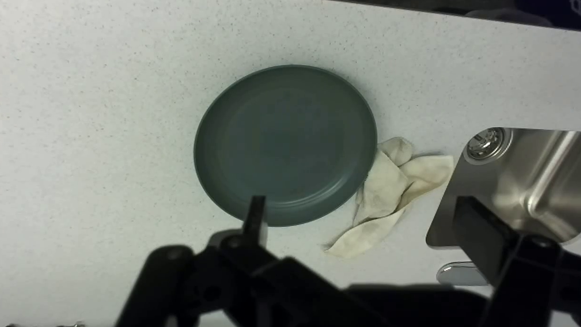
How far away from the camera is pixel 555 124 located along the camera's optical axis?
1.849ft

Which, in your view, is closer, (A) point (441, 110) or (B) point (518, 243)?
(B) point (518, 243)

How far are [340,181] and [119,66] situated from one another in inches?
13.27

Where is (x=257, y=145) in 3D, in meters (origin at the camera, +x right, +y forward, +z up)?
(-0.047, 0.490, 0.026)

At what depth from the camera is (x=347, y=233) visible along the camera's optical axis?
1.956ft

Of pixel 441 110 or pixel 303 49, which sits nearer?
pixel 303 49

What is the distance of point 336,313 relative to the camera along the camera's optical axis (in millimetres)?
77

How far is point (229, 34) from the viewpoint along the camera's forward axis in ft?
1.351

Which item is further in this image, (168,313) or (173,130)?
(173,130)

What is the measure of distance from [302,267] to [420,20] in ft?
1.425

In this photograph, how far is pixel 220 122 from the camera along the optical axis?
0.461 meters

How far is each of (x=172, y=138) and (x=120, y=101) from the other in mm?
78

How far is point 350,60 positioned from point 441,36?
0.123 meters

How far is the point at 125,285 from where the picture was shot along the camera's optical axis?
0.598 metres

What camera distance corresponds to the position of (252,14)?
405 mm

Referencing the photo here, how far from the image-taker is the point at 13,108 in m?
0.417

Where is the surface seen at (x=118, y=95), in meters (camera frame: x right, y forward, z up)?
(-0.212, 0.430, 0.084)

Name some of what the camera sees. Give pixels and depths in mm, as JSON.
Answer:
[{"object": "towel", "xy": [379, 190], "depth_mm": 514}, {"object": "plate", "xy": [290, 138], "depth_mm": 493}]
